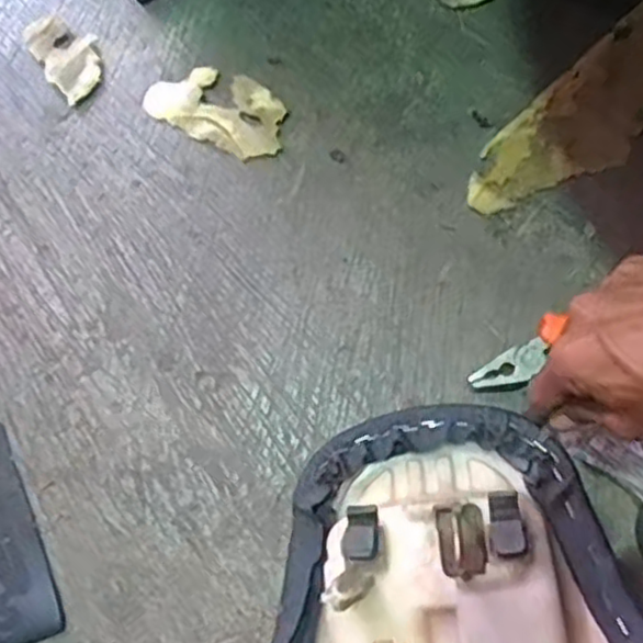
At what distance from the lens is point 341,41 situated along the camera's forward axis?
1.992 ft

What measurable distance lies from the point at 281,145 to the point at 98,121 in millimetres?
149

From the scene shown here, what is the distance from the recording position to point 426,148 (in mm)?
579

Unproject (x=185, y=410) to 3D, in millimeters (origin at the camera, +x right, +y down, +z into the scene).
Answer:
(-98, 64, 545)

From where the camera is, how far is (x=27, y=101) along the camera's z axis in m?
0.607

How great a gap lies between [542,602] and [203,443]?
0.251m

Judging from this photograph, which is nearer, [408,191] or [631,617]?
[631,617]

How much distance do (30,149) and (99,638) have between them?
1.209ft

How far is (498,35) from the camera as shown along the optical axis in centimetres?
59.4

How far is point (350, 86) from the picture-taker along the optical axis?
1.956 ft

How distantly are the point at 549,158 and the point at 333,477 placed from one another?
0.938 ft

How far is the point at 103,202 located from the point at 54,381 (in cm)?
14.2

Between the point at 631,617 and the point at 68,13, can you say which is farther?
the point at 68,13

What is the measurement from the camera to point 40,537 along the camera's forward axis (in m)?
0.527

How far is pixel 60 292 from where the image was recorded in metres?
0.568

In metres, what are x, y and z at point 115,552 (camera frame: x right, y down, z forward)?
(-0.142, 0.160, 0.523)

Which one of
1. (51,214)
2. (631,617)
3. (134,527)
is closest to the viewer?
(631,617)

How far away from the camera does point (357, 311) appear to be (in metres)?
0.558

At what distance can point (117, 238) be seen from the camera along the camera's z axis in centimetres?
57.7

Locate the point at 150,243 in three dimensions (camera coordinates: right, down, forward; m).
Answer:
(-0.130, -0.060, 0.575)

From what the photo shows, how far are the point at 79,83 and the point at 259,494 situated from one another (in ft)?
1.155

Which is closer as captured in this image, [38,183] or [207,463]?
[207,463]

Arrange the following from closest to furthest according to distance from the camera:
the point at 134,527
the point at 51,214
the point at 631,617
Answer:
the point at 631,617, the point at 134,527, the point at 51,214
